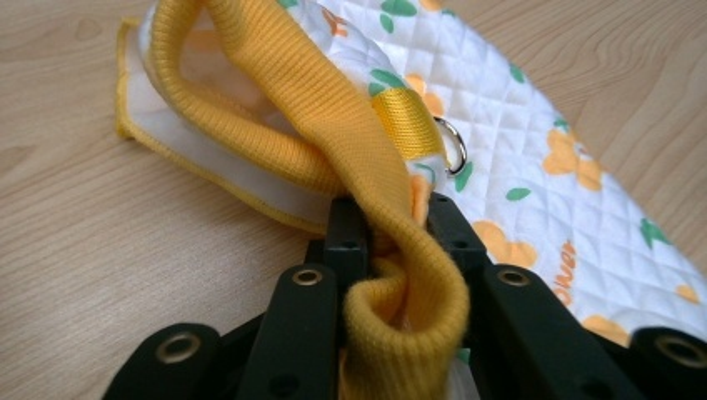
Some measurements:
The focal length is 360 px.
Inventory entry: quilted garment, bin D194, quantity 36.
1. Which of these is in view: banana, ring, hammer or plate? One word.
Ring
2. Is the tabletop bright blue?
No, the tabletop is a light wood colour.
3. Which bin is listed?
The listed bin is D194.
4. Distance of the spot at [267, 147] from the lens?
About 9.0 cm
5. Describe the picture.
A black gripper is holding the yellow ribbed edge of a white quilted cloth item with a floral print, on a wood-grain surface.
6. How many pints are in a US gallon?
There are 8 pints in a US gallon.
